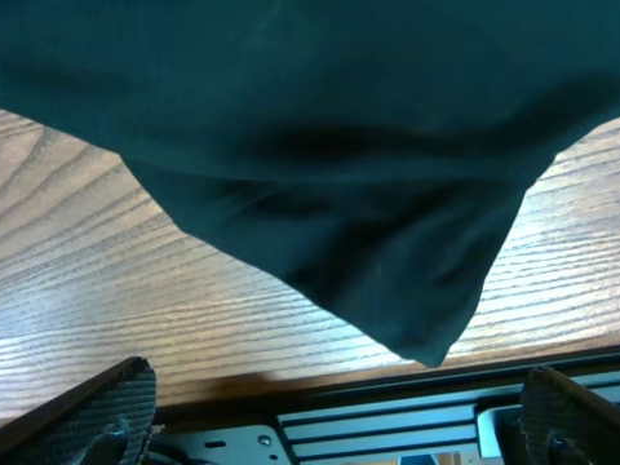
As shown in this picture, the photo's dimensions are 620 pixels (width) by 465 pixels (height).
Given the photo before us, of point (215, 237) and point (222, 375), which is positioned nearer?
point (215, 237)

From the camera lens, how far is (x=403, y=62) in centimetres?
18.2

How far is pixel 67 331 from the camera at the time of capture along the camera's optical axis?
0.29m

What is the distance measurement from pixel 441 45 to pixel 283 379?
22.5 centimetres

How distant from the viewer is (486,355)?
259 millimetres

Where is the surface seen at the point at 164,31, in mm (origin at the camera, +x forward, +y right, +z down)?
(187, -63, -88)

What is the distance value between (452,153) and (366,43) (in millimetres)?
64

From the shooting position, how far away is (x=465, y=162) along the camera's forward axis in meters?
0.20

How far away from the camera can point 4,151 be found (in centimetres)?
22.6

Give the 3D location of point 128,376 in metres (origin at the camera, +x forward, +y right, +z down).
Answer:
(0.088, -0.037, 0.029)

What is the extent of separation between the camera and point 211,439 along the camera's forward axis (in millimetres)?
287

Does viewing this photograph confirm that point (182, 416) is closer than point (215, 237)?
No

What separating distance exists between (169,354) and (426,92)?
0.753ft

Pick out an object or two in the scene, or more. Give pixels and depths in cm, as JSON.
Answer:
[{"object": "metal rail", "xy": [444, 420], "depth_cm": 26.7}, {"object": "black shirt", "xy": [353, 194], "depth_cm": 21.3}]

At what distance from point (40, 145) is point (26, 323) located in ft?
0.43

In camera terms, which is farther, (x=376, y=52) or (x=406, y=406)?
(x=406, y=406)

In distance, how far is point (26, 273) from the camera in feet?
0.87

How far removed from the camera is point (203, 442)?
0.29 metres
